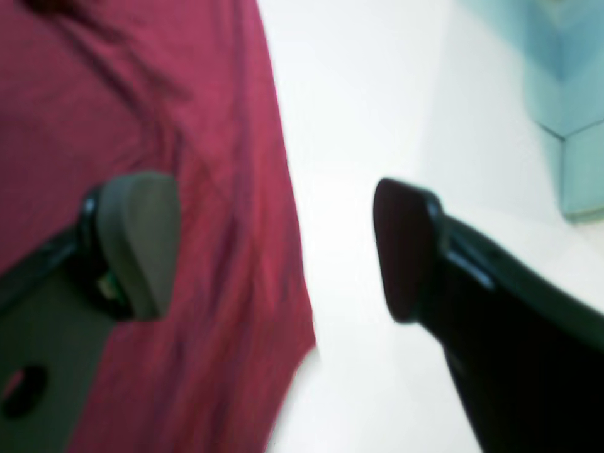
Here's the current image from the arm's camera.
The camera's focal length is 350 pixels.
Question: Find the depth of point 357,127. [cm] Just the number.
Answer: 29.2

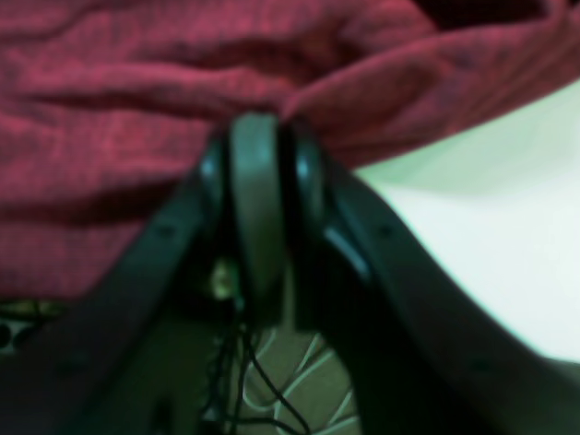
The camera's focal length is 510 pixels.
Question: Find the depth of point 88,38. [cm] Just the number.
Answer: 13.2

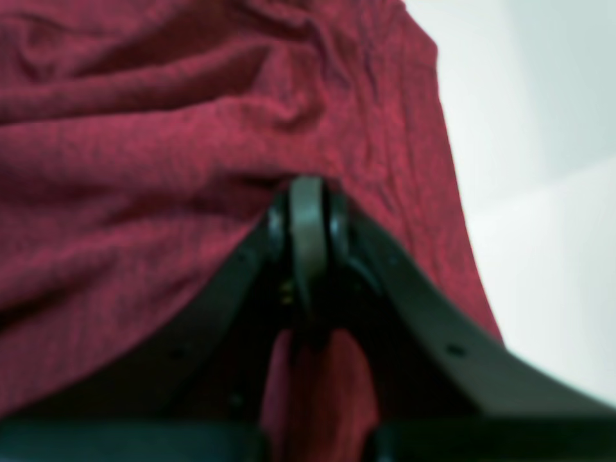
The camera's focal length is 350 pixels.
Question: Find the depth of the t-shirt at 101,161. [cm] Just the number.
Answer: 11.0

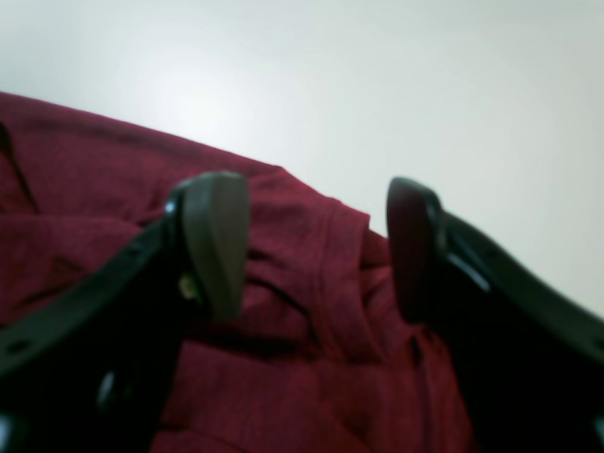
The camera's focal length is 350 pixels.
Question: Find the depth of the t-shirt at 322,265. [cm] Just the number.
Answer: 14.4

